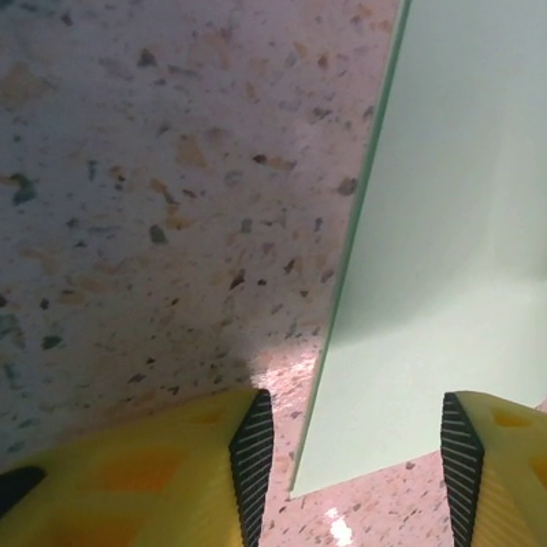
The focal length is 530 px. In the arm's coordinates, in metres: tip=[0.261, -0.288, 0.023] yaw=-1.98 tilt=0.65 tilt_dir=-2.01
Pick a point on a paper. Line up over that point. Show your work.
Paper: pixel (514, 137)
Going straight down, the gripper lands at: (319, 373)
Gap right in the picture: about 0.048 m
Gap up in the picture: about 0.037 m
Picture right, in the arm's axes = (cos(yaw), sin(yaw)) = (cos(-1.98), sin(-1.98)) = (-0.398, -0.917)
Picture up, in the arm's axes = (-sin(yaw), cos(yaw)) = (0.917, -0.398)
Move = gap right * picture right + gap up * picture up = 0.048 * (-0.398, -0.917) + 0.037 * (0.917, -0.398) = (0.015, -0.059) m
Goal = tip + move = (0.261, -0.288) + (0.015, -0.059) = (0.276, -0.347) m
Distance to move = sqrt(0.015^2 + (-0.059)^2) = 0.061 m
Lined up before the move (within 0.02 m)? 0.061 >= 0.02, so no
